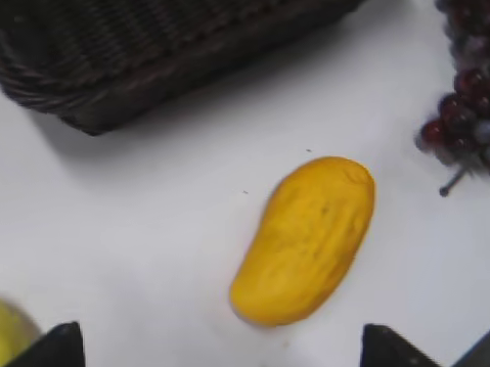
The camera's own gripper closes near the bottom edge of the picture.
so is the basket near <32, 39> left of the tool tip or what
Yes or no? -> Yes.
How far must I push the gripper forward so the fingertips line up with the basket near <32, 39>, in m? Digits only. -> 0.269
